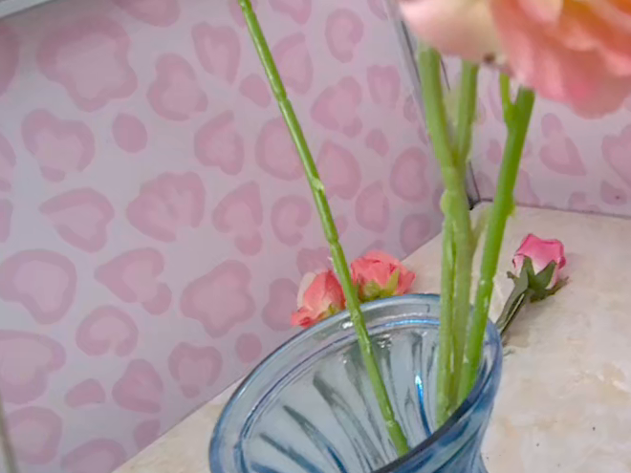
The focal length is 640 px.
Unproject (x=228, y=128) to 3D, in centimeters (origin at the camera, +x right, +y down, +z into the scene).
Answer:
(-9.0, -11.0, 80.5)

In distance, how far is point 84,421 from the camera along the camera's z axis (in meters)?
0.757

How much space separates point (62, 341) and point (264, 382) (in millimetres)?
559

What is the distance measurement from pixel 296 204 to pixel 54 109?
27.2 cm

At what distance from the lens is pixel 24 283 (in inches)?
28.47

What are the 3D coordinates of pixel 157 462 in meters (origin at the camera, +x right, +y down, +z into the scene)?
(-0.151, 0.212, 0.661)

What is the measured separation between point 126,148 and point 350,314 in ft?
1.841

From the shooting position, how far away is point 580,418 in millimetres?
451

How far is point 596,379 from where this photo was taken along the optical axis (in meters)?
0.480

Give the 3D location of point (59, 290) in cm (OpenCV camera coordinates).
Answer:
(-25.4, 6.0, 73.8)

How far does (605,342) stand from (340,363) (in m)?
0.361

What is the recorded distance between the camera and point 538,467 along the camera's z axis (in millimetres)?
427

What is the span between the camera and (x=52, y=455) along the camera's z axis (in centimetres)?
74.5

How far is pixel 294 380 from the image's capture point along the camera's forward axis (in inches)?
9.69

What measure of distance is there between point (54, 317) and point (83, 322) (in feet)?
0.091

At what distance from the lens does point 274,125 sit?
0.831 m

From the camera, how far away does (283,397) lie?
0.242m

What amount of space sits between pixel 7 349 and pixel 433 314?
0.601 meters
